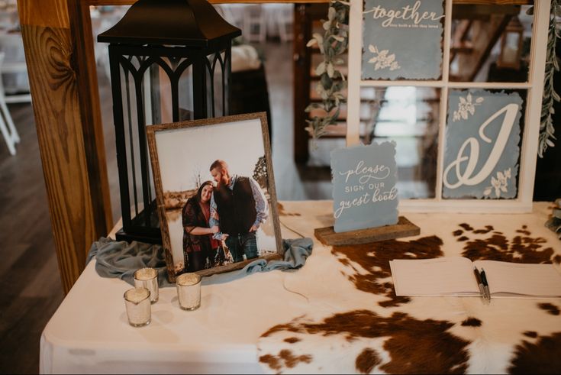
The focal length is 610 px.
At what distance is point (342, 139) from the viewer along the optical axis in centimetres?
493

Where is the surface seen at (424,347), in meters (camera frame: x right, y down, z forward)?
(0.26, 0.29, 1.12)

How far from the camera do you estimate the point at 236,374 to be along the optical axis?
112 centimetres

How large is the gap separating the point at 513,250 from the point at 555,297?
21 centimetres

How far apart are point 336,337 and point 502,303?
1.22 feet

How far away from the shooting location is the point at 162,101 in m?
1.53

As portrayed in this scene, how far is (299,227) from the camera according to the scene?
5.30ft

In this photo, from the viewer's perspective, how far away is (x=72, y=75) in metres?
1.57

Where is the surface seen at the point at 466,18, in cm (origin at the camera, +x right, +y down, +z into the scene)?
(112, -101, 369)

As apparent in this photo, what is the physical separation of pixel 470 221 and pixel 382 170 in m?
0.30

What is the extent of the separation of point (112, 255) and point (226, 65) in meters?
0.56

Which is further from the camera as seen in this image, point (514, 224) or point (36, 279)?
point (36, 279)

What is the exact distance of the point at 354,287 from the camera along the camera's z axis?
1316 millimetres

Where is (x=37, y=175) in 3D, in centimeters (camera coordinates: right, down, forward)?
(-169, -9, 427)

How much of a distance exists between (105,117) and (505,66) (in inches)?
141

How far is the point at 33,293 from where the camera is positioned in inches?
105

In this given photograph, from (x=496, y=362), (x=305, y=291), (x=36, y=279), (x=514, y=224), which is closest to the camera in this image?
(x=496, y=362)

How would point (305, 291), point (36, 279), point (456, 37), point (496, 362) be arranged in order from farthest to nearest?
1. point (456, 37)
2. point (36, 279)
3. point (305, 291)
4. point (496, 362)

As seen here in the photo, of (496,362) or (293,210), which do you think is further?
(293,210)

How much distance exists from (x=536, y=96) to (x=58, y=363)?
4.25 ft

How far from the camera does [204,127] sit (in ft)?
4.34

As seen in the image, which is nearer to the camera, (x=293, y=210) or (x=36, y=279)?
(x=293, y=210)

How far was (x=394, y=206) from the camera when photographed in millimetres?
1556
